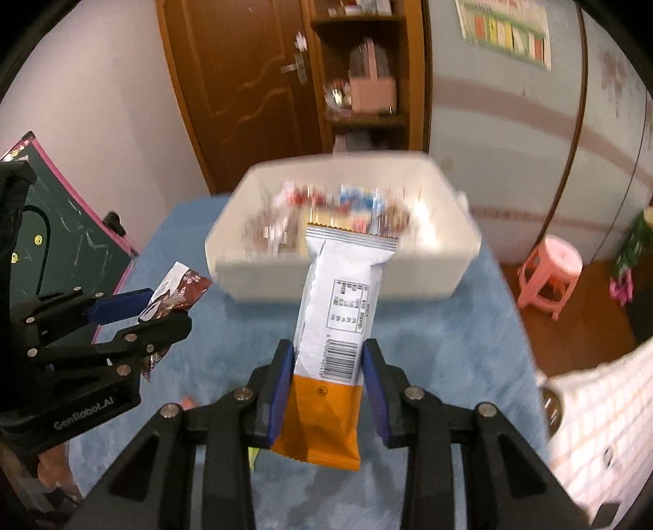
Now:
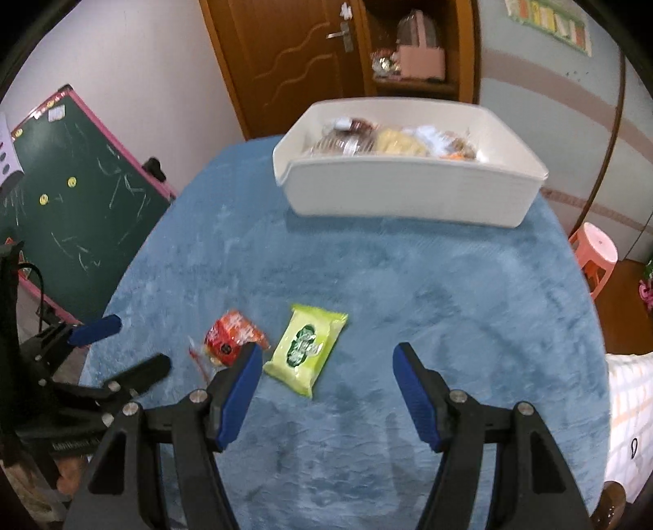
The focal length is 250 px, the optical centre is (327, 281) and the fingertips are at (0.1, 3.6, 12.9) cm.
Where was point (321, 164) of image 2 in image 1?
[245, 264]
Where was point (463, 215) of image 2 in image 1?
[390, 294]
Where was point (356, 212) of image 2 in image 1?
[288, 298]
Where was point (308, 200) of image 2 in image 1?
[241, 290]
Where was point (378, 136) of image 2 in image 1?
[303, 223]
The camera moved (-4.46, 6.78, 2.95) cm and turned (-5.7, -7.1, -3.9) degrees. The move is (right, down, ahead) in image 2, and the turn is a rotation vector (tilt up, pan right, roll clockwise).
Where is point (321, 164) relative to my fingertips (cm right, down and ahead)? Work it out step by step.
Same point in image 1: (245, 264)
Lens distortion: too large to triangulate
Depth ≈ 22.7 cm
Right of the camera ≈ -0.6 cm
Down from the camera ≈ -11.4 cm
From the fingertips = (right, down, depth) - fingertips = (-0.6, -11.4, 22.7) - (0.1, 3.6, 12.9) = (-0.7, -15.0, 9.8) cm
Between the fingers? no
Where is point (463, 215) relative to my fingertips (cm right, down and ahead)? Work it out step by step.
Same point in image 1: (390, 294)
Lens distortion: too large to triangulate
Depth ≈ 24.4 cm
Right of the camera ≈ 15.3 cm
Down from the camera ≈ -7.3 cm
From the fingertips = (right, down, depth) - fingertips = (15.3, -7.3, 24.4) - (0.1, 3.6, 12.9) = (15.2, -10.9, 11.5) cm
Between the fingers? no
